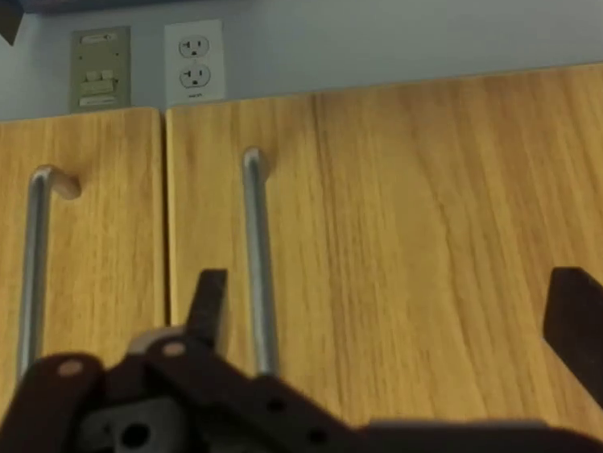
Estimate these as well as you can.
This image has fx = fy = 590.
Input: I'm checking: the wall at (x=395, y=5) further than 0.86 m from the camera?
Output: no
Input: the depth at pixel (x=373, y=7)? A rough figure will do.
Output: 0.68 m
Input: When you look at this photo, can you tell me which of the two, the handle at (x=260, y=272) or pixel (x=551, y=30), is positioned farther away from the camera that took it?
Output: pixel (x=551, y=30)
Input: depth check: pixel (x=515, y=305) vs pixel (x=598, y=26), which is farther
Output: pixel (x=598, y=26)
Input: What's the depth of pixel (x=64, y=173) in this frame? A rough figure will do.
Output: 0.22 m
Input: Camera distance of pixel (x=105, y=22)? A rough figure will do.
Output: 0.69 m
Input: Compute the depth of pixel (x=74, y=288) in camera coordinates. A rough figure will do.
Output: 0.22 m
Input: The wall at (x=395, y=5) is how far from the handle at (x=260, y=272)? A rough figure will do.
Output: 0.55 m
